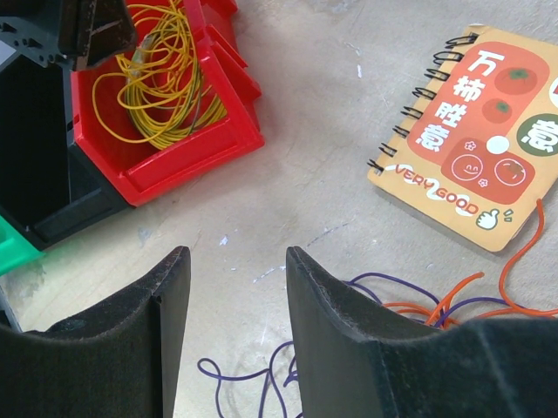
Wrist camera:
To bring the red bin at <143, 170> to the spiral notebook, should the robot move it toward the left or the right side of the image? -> Right.
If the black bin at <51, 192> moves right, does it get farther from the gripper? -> No.
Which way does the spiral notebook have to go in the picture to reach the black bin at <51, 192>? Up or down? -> Down.
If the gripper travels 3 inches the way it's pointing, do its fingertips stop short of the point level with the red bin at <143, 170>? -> Yes.
